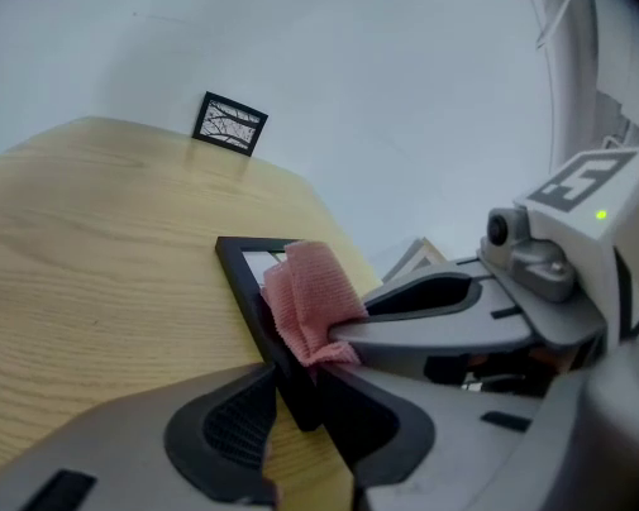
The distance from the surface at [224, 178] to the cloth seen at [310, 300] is 259 millimeters.
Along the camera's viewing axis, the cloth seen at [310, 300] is 106 millimeters out.
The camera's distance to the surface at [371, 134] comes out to 525 millimeters.
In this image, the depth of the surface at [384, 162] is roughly 610 millimeters.
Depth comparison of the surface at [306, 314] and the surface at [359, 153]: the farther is the surface at [359, 153].
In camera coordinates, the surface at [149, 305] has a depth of 86 millimeters.
